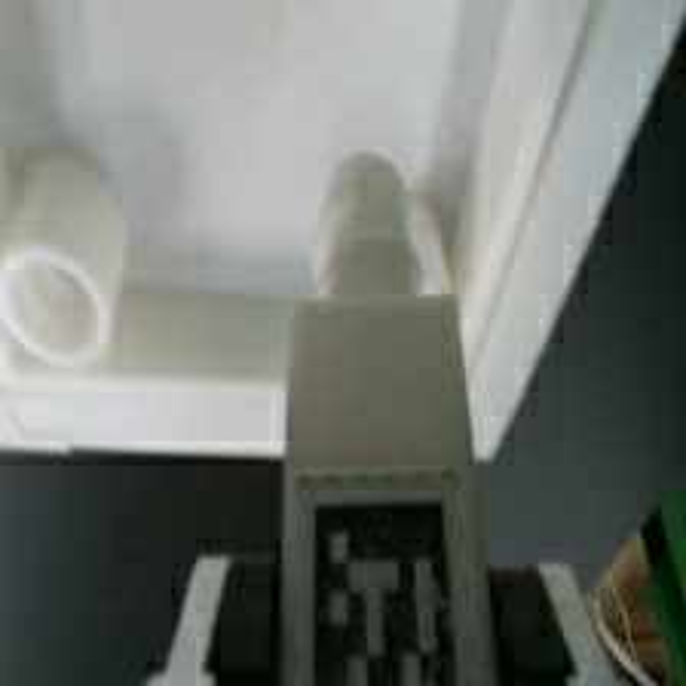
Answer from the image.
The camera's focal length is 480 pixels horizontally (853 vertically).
Prompt: whats closer to the camera the spot at pixel (93, 157) or the spot at pixel (160, 641)
Response: Depth-wise, of the spot at pixel (93, 157) and the spot at pixel (160, 641), the nearer is the spot at pixel (93, 157).

Prompt: whats closer to the camera the spot at pixel (41, 139) or the spot at pixel (252, 277)
Response: Depth-wise, of the spot at pixel (41, 139) and the spot at pixel (252, 277), the nearer is the spot at pixel (41, 139).

Prompt: the depth at the spot at pixel (491, 173)?
Response: Along the camera's viewing axis, the spot at pixel (491, 173) is 162 mm out.

Prompt: From the camera, how far is the spot at pixel (124, 424)?
Response: The distance from the camera to the spot at pixel (124, 424) is 185 mm.

